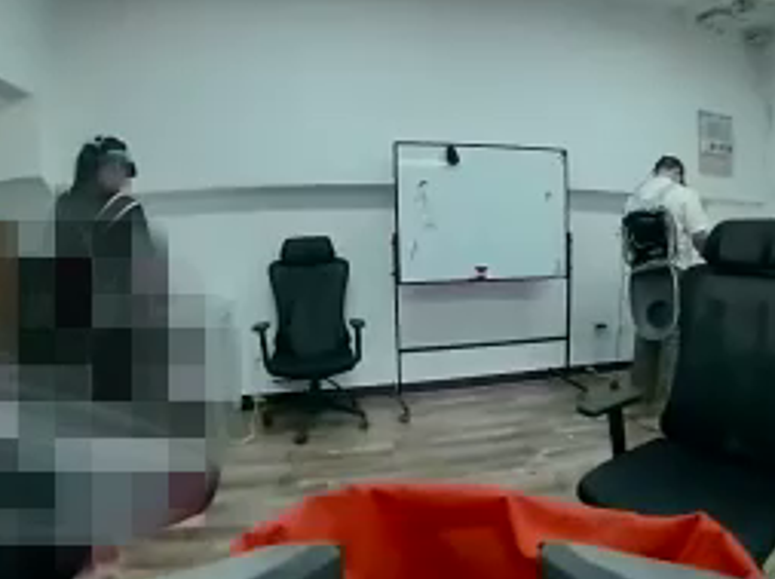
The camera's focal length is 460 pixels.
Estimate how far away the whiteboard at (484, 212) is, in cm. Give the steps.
Actual span ≈ 116.5 cm
Edges: (396, 212), (565, 212)
Apparent span = 565 - 396 = 169 px
Depth = focal length · actual span / apparent span = 460 · 116.5 / 169 = 317.1 cm
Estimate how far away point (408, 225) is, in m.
2.912
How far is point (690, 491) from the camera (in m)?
1.080
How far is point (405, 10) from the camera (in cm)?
283.2
